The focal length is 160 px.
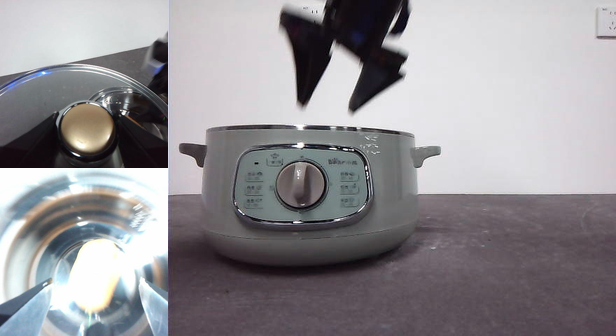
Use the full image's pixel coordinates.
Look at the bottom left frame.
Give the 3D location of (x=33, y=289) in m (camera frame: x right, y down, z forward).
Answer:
(-0.034, 0.025, 0.108)

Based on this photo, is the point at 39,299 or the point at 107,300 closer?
the point at 39,299

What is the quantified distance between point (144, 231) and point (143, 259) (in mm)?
41

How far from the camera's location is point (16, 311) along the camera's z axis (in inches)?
3.24

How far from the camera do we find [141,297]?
120 millimetres

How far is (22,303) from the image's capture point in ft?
0.29

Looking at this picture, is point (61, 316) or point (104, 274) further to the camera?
point (61, 316)

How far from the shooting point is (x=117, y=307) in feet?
0.75

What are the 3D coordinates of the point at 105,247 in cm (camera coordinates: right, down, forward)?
(2.7, -0.5, 19.3)

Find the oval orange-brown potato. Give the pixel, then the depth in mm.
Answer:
(93,272), 189 mm

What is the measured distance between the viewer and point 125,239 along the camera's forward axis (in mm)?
239

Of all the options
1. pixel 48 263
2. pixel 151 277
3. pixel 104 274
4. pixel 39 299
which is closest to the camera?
pixel 39 299

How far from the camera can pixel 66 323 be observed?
22.8cm

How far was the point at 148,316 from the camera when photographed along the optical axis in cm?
10.9

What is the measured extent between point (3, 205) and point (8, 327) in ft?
0.60

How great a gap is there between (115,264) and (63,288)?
0.10 m

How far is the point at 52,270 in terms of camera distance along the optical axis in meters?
0.25

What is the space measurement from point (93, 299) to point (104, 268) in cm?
4.0
